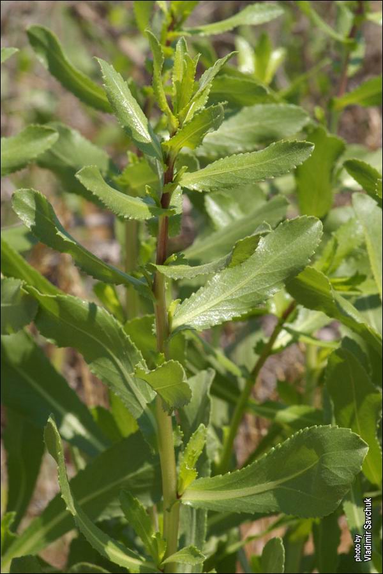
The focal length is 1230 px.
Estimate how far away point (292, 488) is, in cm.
33.0
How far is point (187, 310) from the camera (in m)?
0.33
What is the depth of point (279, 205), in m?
0.40
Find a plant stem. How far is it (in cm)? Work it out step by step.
Pixel: (159, 411)
Edges: (169, 162), (169, 570)
Span in pixels = 570 - 162 = 408 px
Physical span ≈ 11.0 cm
Depth = focal length · physical span / span in pixels = 1230 · 11.0 / 408 = 33.2 cm
